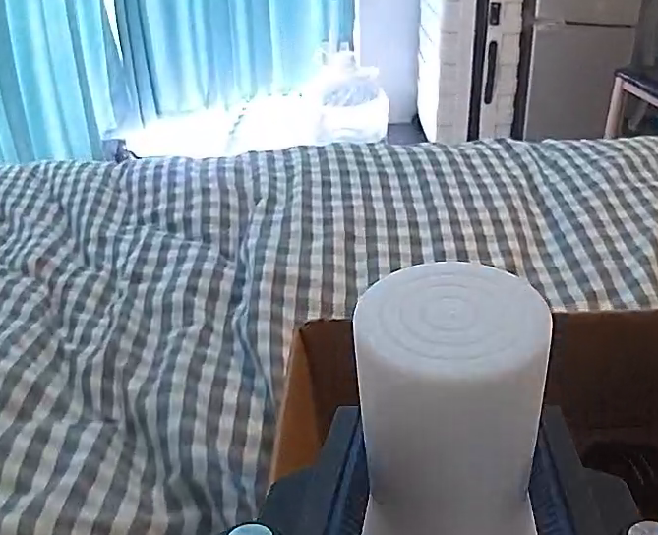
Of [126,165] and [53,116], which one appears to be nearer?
[126,165]

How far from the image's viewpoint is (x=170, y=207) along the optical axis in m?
0.586

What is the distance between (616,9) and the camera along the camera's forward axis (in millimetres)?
1746

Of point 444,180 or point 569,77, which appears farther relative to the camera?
point 569,77

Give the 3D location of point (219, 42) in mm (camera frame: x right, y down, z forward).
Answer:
(-450, -864, 2228)

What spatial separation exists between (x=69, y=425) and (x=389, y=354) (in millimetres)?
314

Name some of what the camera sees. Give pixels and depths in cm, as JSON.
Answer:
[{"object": "checked bedspread", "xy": [27, 346], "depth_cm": 39.0}]

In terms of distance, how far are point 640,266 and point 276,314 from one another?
0.287 meters

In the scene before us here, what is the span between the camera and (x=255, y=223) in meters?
0.534

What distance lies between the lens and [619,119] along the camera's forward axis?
163.6 cm

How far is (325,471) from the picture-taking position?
0.097 meters

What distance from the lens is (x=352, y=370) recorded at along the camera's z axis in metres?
0.314

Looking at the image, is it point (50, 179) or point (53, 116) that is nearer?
point (50, 179)

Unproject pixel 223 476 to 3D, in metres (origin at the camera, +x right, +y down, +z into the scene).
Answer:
(-0.064, 0.119, 0.333)

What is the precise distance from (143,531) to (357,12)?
7.062ft

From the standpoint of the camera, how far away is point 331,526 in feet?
0.278

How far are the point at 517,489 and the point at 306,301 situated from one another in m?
0.359

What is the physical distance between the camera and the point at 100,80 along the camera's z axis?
191.3cm
